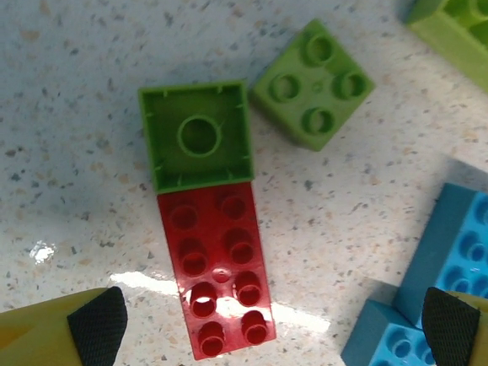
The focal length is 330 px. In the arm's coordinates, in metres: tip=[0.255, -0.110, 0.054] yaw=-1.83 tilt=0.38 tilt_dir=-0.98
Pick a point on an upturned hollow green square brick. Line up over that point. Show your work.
Upturned hollow green square brick: at (195, 137)
Going straight down, the gripper lands at: (256, 268)
Offset right in the image ≈ -0.019 m
Offset up in the image ≈ 0.047 m
Image right, in the arm's axes = (cos(yaw), sin(yaw)) = (cos(-1.83), sin(-1.83)) = (-0.256, -0.967)
Image up, in the arm's axes = (-sin(yaw), cos(yaw)) = (0.967, -0.256)
Move = offset right × image right + offset up × image up = -0.019 × (-0.256, -0.967) + 0.047 × (0.967, -0.256) = (0.050, 0.006) m
Target = tip + move = (0.255, -0.110) + (0.050, 0.006) = (0.305, -0.104) m
Distance to move = √(0.050² + 0.006²) = 0.050 m
Already lined up (within 0.02 m)? 0.050 ≥ 0.02, so no
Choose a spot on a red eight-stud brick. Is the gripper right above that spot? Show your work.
Red eight-stud brick: at (217, 266)
Going straight down, the gripper lands at: (256, 268)
Offset right in the image ≈ -0.014 m
Offset up in the image ≈ 0.002 m
Image right, in the arm's axes = (cos(yaw), sin(yaw)) = (cos(-1.83), sin(-1.83)) = (-0.256, -0.967)
Image up, in the arm's axes = (-sin(yaw), cos(yaw)) = (0.967, -0.256)
Move = offset right × image right + offset up × image up = -0.014 × (-0.256, -0.967) + 0.002 × (0.967, -0.256) = (0.006, 0.013) m
Target = tip + move = (0.255, -0.110) + (0.006, 0.013) = (0.261, -0.097) m
Distance to move = √(0.006² + 0.013²) = 0.014 m
Lined up (within 0.02 m)? 0.014 < 0.02, so yes
